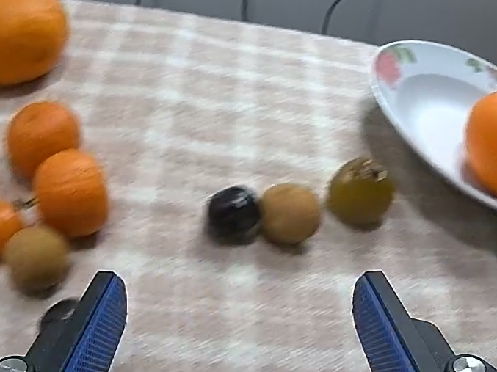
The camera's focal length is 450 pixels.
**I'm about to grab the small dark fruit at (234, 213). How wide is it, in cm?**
Around 2.4cm across.

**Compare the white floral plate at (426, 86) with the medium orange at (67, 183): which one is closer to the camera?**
The nearer one is the medium orange.

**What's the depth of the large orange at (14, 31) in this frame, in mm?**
The camera is 225mm from the large orange at (14, 31).

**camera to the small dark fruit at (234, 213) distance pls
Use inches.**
The camera is 7.7in from the small dark fruit at (234, 213).

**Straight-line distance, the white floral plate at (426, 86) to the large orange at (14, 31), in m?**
Looks like 0.284m.

